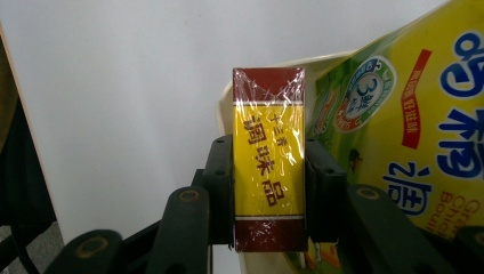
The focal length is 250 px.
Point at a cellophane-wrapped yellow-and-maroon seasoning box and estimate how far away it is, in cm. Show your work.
Pixel: (269, 159)
Edge pixels: (268, 67), (270, 251)
Span in the image = √((270 − 268)² + (251 − 67)²) = 184 px
Real span ≈ 6.2 cm
Depth = focal length × real span ÷ span in the image = 250 × 6.2 ÷ 184 = 8.4 cm
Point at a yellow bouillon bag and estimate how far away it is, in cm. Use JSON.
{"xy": [411, 131], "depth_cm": 9.2}
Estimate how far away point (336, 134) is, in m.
0.138
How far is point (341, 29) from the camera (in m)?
0.212
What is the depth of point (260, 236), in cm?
8.3
